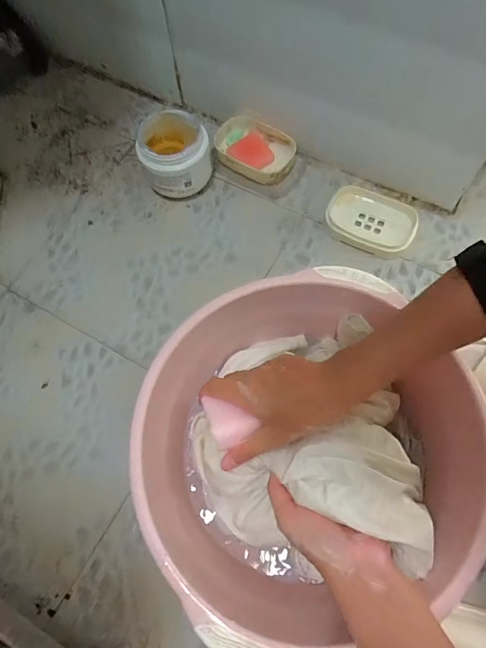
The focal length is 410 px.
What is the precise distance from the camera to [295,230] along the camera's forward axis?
58.2 centimetres

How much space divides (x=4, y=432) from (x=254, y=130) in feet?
1.77

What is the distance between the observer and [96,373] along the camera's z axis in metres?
0.52

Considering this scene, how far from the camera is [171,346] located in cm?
37.7

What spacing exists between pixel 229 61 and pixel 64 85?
32.3 cm

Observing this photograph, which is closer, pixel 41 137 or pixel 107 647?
pixel 107 647

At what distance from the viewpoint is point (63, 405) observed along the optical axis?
0.50 meters

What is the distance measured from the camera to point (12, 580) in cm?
43.6

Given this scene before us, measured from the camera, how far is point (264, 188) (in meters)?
0.61

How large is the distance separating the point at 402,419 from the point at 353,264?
0.23m

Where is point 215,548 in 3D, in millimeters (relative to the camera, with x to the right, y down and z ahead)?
(-27, 217, 396)

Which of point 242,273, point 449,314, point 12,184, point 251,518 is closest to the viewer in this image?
point 449,314

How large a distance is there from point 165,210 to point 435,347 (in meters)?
0.44

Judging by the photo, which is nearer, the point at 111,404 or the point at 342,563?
the point at 342,563

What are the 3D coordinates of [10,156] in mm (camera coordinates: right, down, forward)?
(-367, -264, 645)

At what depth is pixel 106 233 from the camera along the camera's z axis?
23.55 inches

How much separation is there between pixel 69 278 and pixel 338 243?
37.7 cm

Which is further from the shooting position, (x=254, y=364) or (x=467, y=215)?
(x=467, y=215)

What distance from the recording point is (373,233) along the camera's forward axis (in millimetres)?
567

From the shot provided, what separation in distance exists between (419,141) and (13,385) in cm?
62.4

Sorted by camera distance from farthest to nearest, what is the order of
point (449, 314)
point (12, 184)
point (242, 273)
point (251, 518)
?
1. point (12, 184)
2. point (242, 273)
3. point (251, 518)
4. point (449, 314)

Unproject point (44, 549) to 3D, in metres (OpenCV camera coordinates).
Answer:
(-0.219, 0.248, 0.449)

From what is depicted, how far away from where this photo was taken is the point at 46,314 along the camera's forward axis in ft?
1.79
